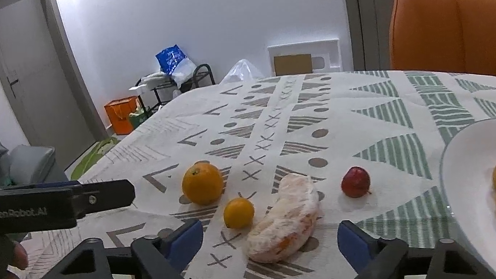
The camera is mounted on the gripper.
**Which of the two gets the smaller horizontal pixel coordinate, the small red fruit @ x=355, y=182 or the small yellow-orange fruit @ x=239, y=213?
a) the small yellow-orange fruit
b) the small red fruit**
a

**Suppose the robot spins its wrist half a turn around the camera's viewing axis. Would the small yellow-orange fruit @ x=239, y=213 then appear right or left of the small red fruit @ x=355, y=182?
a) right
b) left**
a

